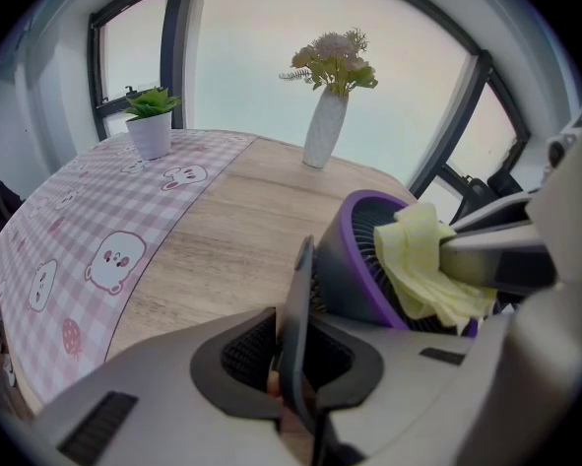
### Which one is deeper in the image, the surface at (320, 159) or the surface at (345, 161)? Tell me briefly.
Looks like the surface at (345, 161).

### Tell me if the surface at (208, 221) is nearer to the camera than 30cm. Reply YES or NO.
YES

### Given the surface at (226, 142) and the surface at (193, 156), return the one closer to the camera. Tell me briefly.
The surface at (193, 156).

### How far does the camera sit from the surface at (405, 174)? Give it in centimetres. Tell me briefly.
88.1cm or so.

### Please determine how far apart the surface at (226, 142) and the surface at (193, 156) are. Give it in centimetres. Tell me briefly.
roughly 12.8cm

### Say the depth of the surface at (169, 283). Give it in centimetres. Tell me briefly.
Somewhere near 11.2cm.

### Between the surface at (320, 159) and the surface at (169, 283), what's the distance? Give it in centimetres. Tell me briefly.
Close to 37.8cm.

